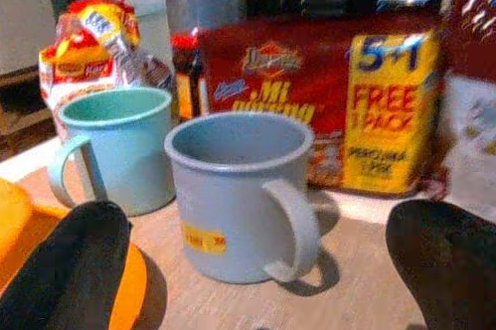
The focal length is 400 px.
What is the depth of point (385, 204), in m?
0.298
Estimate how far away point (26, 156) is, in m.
0.434
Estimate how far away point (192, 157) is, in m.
0.261
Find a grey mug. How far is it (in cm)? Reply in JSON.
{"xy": [240, 193], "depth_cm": 20.7}
